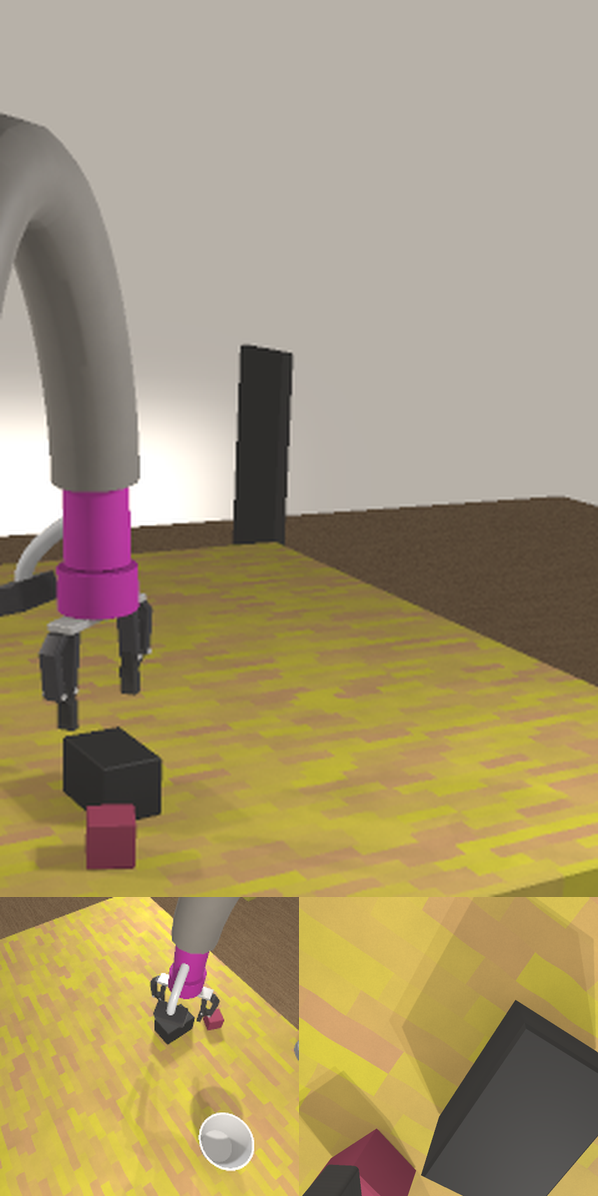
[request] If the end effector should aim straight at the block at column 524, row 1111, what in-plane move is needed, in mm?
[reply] The planar move that aligns the end effector with the block at column 524, row 1111 is 10 millimetres right and 7 millimetres up.
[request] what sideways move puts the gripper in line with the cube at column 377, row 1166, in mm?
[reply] Laterally, the cube at column 377, row 1166 lies away from the gripper tips by 61 millimetres left.
